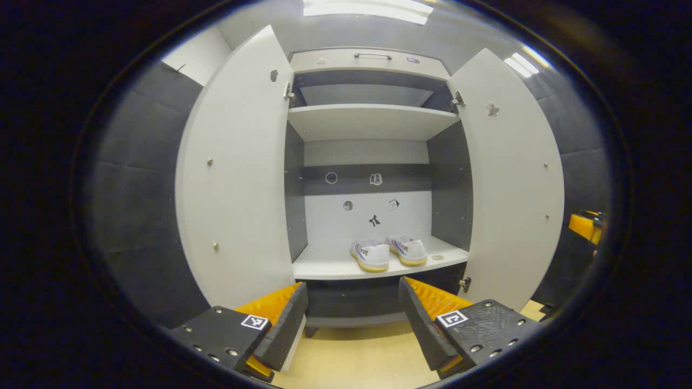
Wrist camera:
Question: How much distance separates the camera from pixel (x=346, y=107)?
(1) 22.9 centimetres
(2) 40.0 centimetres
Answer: 2

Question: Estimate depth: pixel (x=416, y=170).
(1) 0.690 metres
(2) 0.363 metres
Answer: 1

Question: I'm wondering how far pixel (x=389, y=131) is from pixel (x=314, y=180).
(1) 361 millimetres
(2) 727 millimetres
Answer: 1

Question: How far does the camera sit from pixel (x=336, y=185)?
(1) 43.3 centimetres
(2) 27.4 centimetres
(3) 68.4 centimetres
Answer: 3

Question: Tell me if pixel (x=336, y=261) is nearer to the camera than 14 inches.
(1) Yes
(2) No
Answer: 2

